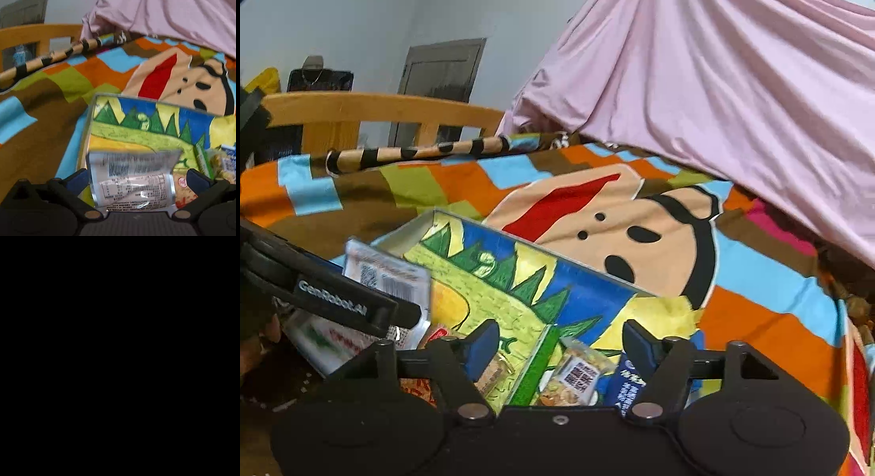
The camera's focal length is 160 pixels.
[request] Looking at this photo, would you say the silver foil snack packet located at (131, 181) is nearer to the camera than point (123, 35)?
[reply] Yes.
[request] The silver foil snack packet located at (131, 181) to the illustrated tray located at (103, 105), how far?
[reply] 0.185 metres.
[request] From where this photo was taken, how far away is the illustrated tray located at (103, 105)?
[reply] 0.286 metres.
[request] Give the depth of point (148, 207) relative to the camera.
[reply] 0.107 metres.
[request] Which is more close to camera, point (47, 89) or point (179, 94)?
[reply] Point (47, 89).
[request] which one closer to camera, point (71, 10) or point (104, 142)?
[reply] Point (104, 142).
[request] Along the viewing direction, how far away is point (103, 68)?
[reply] 0.350 metres.
